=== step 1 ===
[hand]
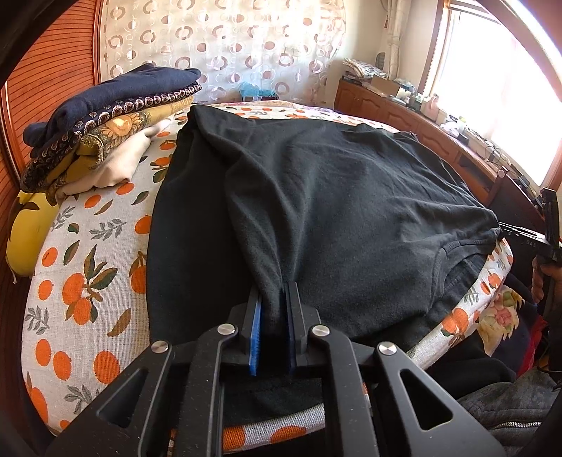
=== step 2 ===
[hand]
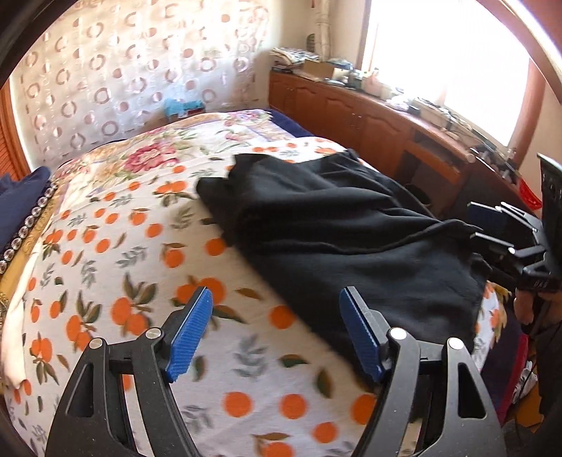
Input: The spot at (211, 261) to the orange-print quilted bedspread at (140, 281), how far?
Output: 7.2 centimetres
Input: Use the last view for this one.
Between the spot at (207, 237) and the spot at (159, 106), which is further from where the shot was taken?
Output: The spot at (159, 106)
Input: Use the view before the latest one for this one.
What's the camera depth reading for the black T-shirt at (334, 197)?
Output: 18.6 centimetres
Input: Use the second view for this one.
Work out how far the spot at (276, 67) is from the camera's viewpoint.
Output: 160.1 centimetres
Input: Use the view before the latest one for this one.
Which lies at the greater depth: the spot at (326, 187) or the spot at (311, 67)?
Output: The spot at (311, 67)
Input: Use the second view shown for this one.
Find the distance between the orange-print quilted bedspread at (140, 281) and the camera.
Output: 16.9 centimetres
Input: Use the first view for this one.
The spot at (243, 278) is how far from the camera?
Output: 12.7 centimetres
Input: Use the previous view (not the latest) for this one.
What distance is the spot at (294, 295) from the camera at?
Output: 10.3 centimetres
